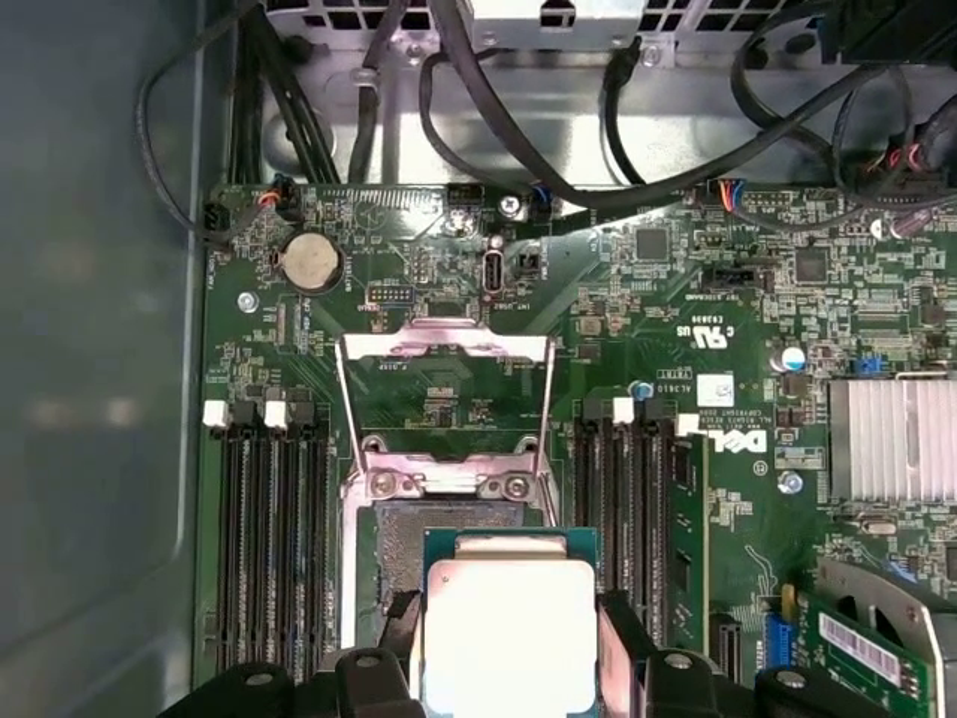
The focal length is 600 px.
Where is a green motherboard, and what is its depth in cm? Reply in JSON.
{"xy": [676, 310], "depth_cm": 21.5}
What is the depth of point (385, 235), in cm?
21.7
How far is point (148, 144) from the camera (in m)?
0.18
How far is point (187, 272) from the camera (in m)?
0.21
